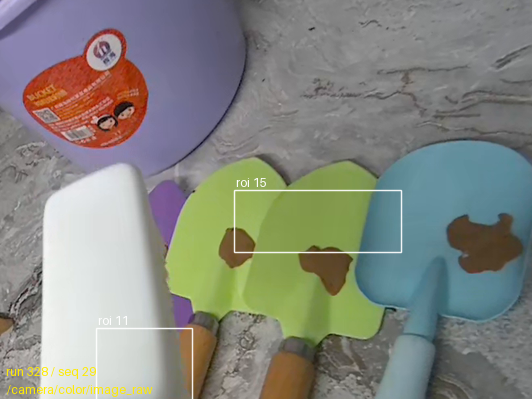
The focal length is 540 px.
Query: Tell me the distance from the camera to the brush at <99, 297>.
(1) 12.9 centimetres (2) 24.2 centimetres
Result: 1
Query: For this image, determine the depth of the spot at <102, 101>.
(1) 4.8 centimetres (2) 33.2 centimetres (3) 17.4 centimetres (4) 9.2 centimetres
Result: 2
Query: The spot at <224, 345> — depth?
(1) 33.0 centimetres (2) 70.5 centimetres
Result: 1
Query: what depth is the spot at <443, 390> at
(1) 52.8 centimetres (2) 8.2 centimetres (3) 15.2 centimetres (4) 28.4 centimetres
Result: 4
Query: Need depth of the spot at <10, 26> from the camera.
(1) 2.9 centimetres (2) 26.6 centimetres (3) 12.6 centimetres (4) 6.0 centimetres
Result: 2
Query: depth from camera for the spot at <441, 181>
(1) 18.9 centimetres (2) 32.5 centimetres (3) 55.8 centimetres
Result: 2
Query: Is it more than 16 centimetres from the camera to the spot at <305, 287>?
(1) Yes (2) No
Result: 1
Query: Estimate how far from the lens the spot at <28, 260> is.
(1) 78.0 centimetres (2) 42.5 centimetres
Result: 2
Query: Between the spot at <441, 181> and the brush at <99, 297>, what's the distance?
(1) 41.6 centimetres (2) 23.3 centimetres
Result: 2
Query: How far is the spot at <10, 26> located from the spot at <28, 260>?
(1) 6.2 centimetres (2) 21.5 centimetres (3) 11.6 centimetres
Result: 2
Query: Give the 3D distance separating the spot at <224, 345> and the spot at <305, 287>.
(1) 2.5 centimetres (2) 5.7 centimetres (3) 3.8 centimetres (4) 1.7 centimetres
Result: 2
